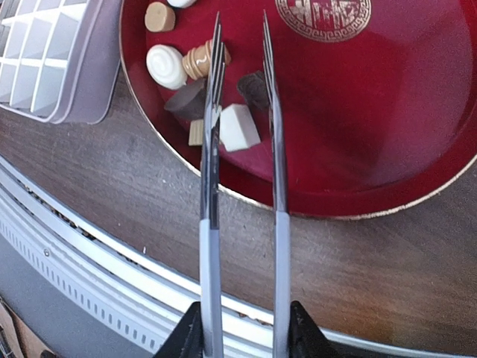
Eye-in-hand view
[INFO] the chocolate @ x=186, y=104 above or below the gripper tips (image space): above
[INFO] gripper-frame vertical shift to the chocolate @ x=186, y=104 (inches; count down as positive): -2.7
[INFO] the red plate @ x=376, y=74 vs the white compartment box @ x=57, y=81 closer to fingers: red plate
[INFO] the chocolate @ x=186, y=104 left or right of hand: left
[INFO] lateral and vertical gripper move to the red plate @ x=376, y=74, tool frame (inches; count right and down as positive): [3.5, -3.6]
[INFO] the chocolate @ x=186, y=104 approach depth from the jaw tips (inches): 3.6
